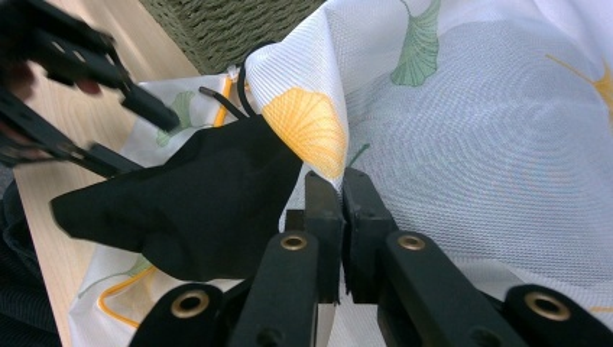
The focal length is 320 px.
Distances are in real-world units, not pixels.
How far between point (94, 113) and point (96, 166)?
0.145 meters

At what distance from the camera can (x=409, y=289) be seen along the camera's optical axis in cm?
5.9

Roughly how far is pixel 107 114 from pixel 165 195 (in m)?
0.166

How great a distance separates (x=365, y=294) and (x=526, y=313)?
35mm

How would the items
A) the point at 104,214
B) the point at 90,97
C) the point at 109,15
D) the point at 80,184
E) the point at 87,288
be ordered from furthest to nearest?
the point at 109,15, the point at 90,97, the point at 80,184, the point at 87,288, the point at 104,214

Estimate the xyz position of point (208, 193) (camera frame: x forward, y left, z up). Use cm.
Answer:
(19.7, 6.1, -1.2)

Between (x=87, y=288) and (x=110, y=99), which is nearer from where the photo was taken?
(x=87, y=288)

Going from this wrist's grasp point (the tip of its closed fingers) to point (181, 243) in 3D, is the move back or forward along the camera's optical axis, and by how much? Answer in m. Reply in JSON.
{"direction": "forward", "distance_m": 0.081}

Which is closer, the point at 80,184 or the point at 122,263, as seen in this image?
the point at 122,263

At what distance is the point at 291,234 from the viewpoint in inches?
2.92

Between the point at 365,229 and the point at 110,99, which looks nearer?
the point at 365,229

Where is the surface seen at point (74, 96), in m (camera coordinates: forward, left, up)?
(0.316, 0.235, 0.078)

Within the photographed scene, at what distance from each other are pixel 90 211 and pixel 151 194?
0.120 feet

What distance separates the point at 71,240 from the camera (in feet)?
0.810

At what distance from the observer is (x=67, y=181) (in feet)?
0.895

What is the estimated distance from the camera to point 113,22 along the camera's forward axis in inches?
14.31

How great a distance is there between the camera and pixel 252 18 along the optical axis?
0.268 meters

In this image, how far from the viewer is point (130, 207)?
0.617 feet

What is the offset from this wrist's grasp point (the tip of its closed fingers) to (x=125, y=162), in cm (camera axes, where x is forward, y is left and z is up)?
(8.7, 12.4, 1.3)

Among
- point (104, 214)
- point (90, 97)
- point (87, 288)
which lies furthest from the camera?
point (90, 97)

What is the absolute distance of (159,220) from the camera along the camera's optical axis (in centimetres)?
19.1

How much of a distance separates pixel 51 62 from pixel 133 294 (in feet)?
0.517

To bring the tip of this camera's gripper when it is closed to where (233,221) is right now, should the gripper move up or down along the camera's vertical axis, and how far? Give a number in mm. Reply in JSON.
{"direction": "down", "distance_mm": 24}

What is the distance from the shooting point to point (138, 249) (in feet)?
0.653

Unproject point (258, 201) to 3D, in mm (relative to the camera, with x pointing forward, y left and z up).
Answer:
(200, 30, -18)

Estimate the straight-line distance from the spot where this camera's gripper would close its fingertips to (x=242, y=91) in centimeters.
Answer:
19.7
